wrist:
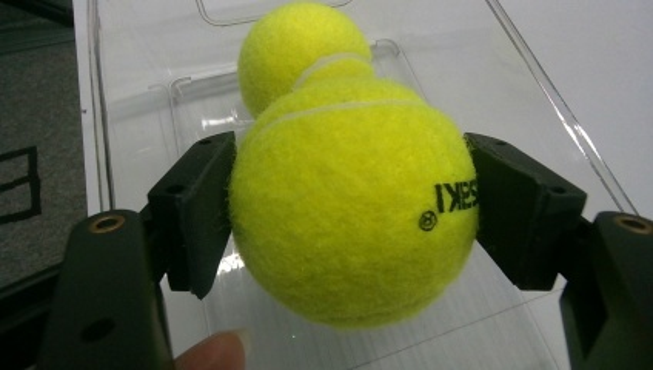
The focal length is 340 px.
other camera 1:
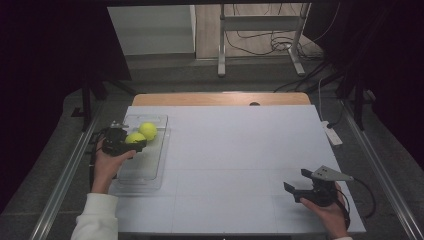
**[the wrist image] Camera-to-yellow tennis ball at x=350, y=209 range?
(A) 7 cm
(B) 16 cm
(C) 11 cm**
(A)

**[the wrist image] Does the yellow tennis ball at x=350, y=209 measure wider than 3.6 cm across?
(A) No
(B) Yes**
(B)

